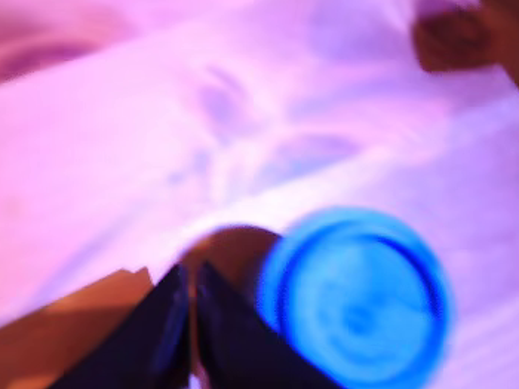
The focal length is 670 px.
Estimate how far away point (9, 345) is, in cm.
15.4
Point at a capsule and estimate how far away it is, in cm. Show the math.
Location: (353, 306)
Edges: (283, 237), (442, 356)
Size in pixels = sqrt((442 - 283)**2 + (356 - 237)**2) = 199 px
Real size ~ 3.7 cm
Depth = focal length * real size / size in pixels = 670 * 3.7 / 199 = 12.5 cm
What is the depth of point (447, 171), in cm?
18.0
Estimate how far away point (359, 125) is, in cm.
17.8
